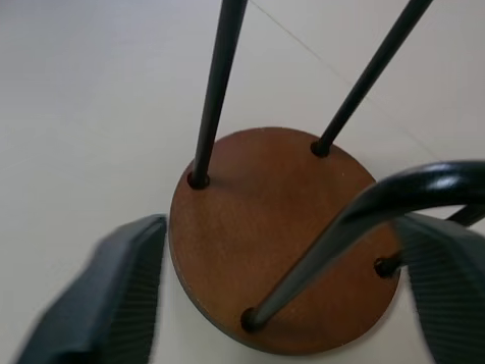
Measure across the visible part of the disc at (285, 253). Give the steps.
Real span ≈ 10.7 cm
Edges: (239, 132), (323, 351)
Span in pixels = √((323 - 239)² + (351 - 132)²) = 235 px
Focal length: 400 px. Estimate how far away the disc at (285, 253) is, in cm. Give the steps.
Depth = focal length · real span / span in pixels = 400 · 10.7 / 235 = 18.2 cm
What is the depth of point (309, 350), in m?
0.155
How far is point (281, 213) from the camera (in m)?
0.184
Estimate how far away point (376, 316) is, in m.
0.166
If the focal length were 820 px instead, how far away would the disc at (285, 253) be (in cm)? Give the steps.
Depth = focal length · real span / span in pixels = 820 · 10.7 / 235 = 37.3 cm
